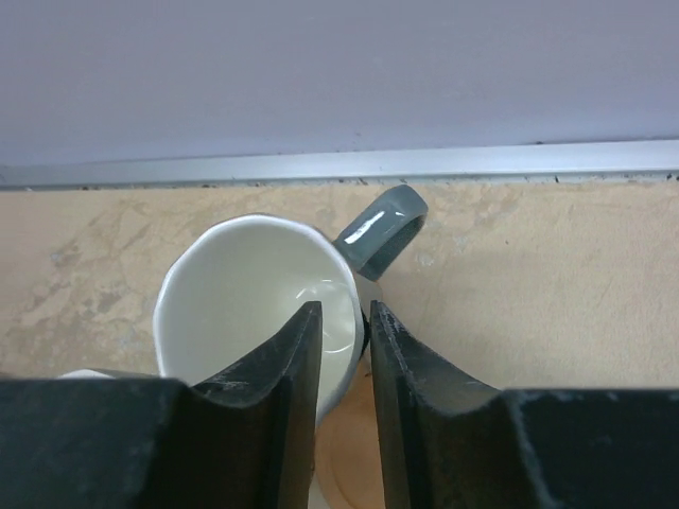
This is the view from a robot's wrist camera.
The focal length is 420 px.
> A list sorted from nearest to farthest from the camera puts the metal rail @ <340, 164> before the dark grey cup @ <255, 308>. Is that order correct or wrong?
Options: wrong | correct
wrong
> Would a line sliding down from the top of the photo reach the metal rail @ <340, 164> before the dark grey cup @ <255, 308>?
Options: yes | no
yes
